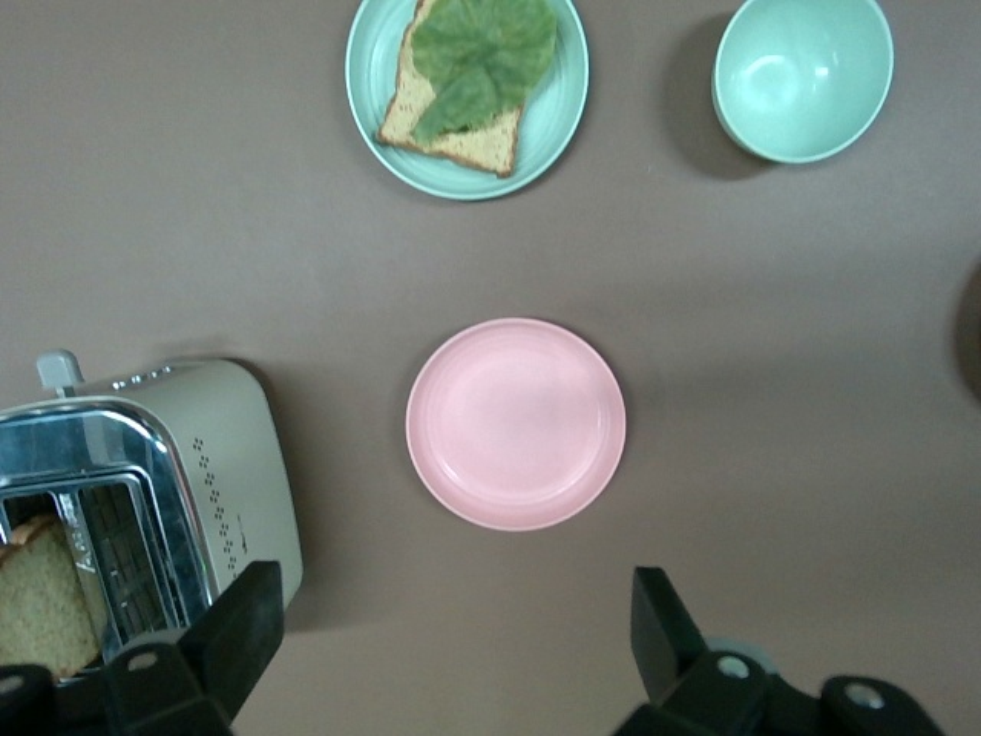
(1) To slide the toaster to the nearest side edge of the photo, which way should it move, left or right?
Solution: left
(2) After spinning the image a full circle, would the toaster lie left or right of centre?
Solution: left
